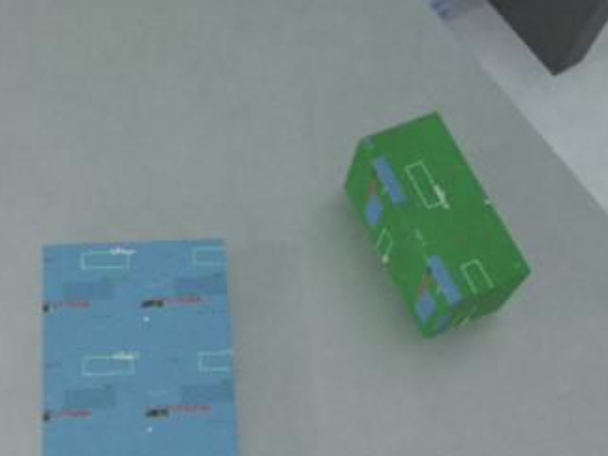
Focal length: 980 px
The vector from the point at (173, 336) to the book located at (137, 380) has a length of 40 millimetres.
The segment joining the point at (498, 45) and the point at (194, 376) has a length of 1461 millimetres.
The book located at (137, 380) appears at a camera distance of 660 millimetres.
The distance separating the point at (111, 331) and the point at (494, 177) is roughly 327 millimetres.
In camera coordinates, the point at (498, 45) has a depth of 1988 millimetres.
